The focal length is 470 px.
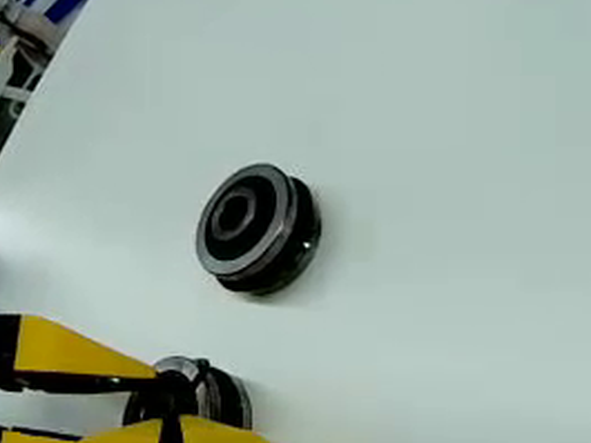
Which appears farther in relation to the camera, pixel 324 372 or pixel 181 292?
pixel 181 292

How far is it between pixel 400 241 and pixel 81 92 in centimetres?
40.3

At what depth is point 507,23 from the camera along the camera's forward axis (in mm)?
140

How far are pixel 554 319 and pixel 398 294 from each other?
4.5cm

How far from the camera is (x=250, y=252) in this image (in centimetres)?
14.2

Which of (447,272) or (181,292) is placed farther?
(181,292)

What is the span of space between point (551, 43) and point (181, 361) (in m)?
0.152

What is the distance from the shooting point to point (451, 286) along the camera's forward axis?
4.67 inches

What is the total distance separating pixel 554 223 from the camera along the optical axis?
10.7cm

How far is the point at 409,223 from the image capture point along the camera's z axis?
13.5 centimetres

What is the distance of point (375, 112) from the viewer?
16.3 centimetres

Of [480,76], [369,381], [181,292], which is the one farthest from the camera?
[181,292]

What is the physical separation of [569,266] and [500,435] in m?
0.041

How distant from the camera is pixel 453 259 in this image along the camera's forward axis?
0.121 m

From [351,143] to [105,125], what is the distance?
0.238 metres

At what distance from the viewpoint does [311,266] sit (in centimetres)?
15.1

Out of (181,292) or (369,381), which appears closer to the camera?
(369,381)

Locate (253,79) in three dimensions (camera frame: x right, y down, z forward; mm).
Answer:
(-19, -70, 224)

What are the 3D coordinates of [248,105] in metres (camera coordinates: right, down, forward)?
(-0.021, -0.054, 0.216)

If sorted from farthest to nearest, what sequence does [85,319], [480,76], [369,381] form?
[85,319] > [480,76] > [369,381]

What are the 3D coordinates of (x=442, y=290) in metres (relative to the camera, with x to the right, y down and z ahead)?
(0.039, 0.018, 0.119)

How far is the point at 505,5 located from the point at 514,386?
122 mm

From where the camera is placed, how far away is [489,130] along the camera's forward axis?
13.0cm
